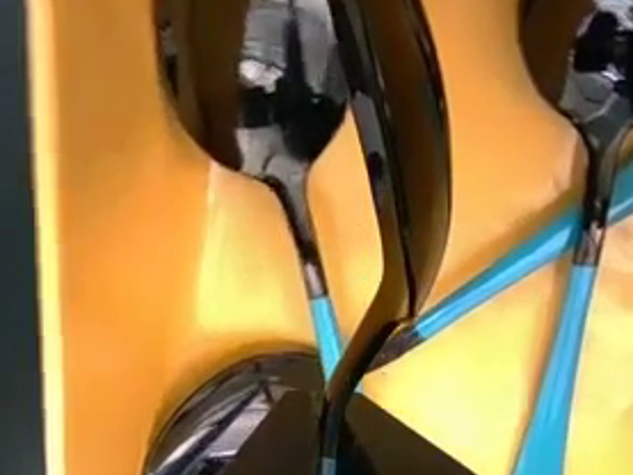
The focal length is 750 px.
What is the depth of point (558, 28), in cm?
11.3
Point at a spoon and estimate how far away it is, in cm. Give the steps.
Location: (259, 92)
Opposite edges: (203, 148), (340, 119)
Span in the image = √((340 - 203)² + (148 - 119)²) = 140 px
Real span ≈ 2.3 cm
Depth = focal length · real span / span in the image = 750 · 2.3 / 140 = 12.3 cm
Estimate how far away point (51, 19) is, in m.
0.094
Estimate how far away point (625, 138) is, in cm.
12.6
